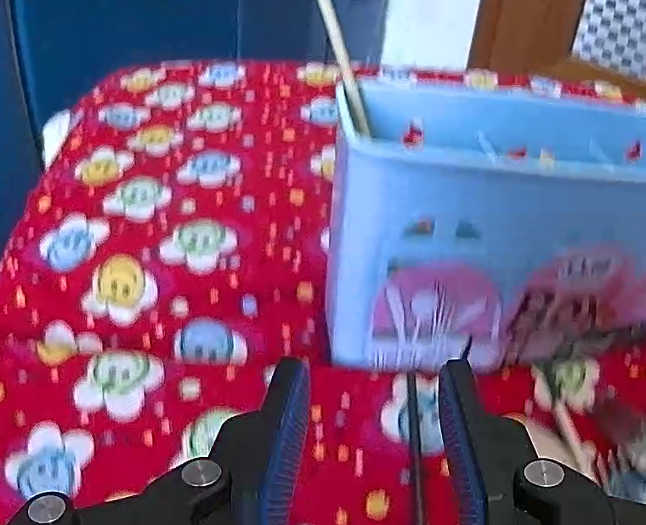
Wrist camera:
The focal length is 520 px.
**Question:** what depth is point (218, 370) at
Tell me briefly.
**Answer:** 22.8 centimeters or so.

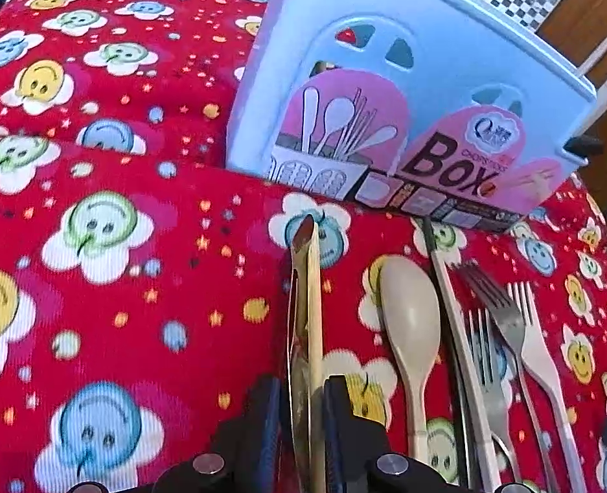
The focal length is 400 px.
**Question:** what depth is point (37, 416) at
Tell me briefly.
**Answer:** 9.1 centimeters or so.

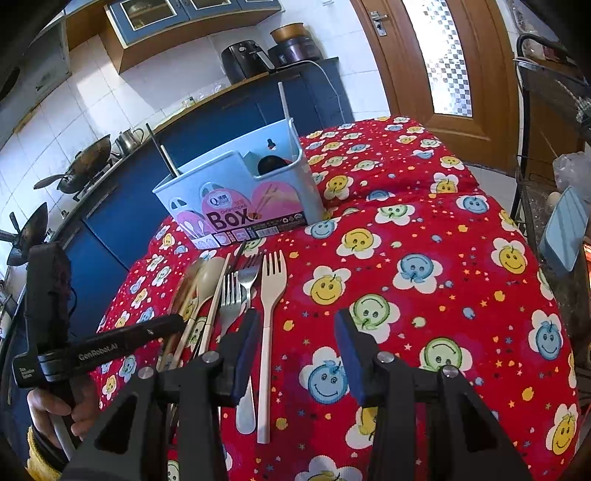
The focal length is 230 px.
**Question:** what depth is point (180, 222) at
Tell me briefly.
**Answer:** 26.9 centimeters or so.

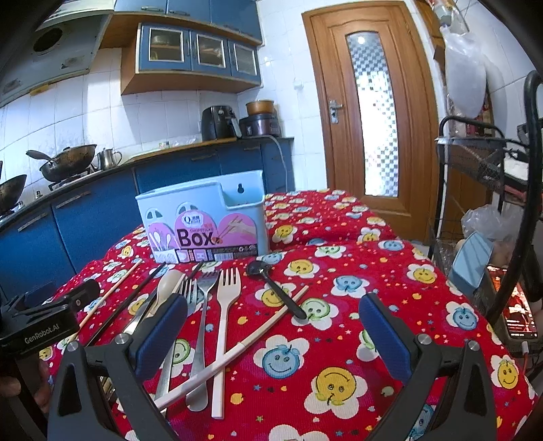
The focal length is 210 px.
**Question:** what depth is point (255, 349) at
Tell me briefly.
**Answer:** 13.9 centimeters or so.

